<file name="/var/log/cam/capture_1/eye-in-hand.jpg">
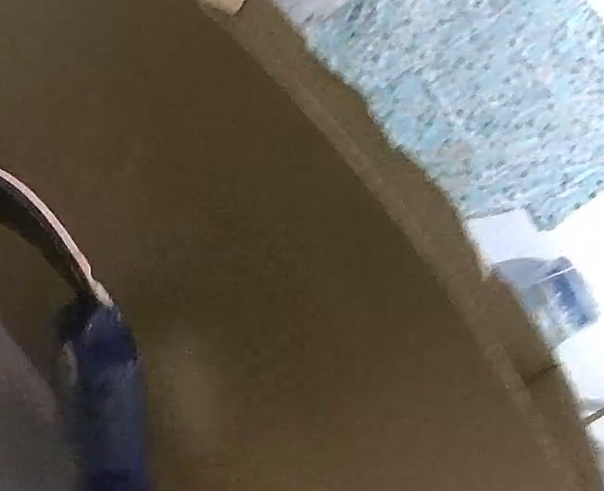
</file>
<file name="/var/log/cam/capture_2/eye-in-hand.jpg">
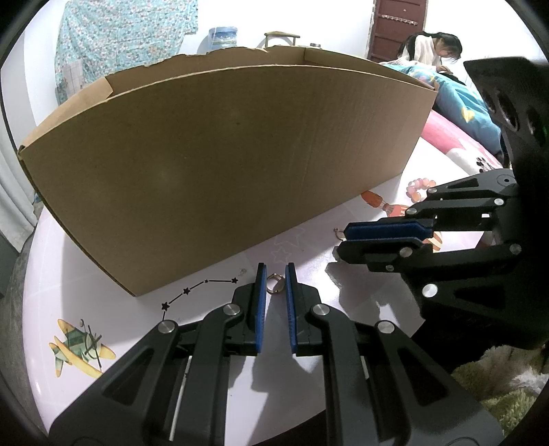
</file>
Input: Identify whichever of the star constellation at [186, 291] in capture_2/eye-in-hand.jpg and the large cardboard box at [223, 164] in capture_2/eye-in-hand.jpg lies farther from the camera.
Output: the star constellation
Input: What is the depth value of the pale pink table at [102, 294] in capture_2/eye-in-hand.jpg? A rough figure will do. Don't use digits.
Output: ten centimetres
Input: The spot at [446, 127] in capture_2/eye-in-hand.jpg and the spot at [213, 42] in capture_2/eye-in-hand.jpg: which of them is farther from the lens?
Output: the spot at [213, 42] in capture_2/eye-in-hand.jpg
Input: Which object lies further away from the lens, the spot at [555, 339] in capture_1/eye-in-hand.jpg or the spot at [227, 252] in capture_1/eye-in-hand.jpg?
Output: the spot at [555, 339] in capture_1/eye-in-hand.jpg
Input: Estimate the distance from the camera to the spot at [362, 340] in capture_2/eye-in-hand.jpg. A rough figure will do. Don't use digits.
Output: six centimetres
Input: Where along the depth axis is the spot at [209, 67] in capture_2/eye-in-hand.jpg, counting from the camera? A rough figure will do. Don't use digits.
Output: twenty-one centimetres
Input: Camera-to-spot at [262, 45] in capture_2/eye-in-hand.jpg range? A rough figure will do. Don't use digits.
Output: one hundred sixty centimetres
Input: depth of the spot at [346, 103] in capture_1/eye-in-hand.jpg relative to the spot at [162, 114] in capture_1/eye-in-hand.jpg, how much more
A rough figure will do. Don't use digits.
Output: twenty centimetres
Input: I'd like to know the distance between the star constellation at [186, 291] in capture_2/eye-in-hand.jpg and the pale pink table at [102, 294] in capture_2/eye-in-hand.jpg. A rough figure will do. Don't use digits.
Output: seven centimetres
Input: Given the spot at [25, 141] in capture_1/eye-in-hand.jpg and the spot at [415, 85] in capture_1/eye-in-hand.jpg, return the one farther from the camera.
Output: the spot at [415, 85] in capture_1/eye-in-hand.jpg
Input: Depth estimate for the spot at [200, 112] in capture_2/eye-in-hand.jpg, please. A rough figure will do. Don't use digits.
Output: six centimetres
